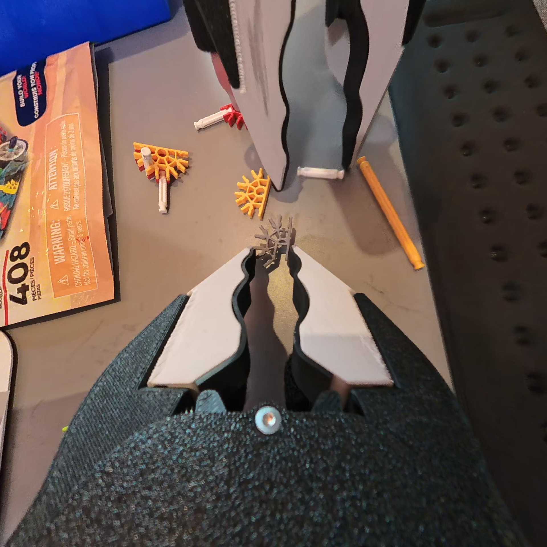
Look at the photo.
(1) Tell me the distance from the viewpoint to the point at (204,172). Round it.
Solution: around 18 cm
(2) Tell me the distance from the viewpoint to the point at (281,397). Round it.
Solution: around 14 cm
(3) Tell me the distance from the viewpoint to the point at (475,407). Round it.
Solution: around 12 cm
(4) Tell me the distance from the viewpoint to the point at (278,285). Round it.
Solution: around 16 cm
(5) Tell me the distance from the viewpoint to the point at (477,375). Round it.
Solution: around 12 cm
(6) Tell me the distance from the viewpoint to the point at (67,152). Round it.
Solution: around 18 cm
